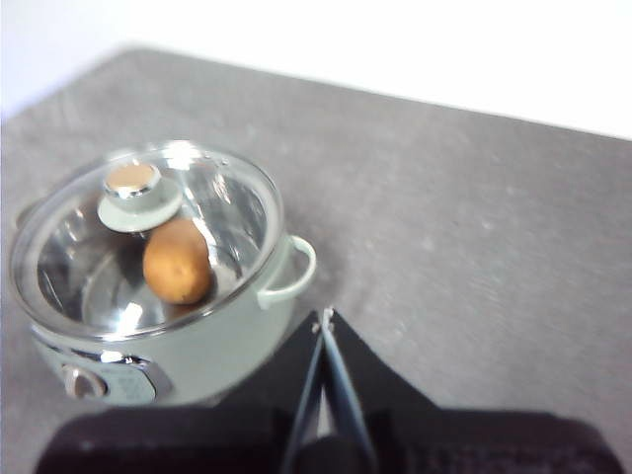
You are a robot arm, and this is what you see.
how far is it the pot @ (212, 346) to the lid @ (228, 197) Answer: Approximately 0.169 m
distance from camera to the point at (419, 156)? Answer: Approximately 0.696 m
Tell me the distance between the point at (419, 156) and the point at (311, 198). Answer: Approximately 0.191 m
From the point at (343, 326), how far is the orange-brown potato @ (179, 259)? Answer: Approximately 0.343 m
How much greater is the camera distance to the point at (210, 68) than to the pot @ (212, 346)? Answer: Approximately 0.555 m
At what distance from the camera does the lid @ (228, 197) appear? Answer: Approximately 0.472 m
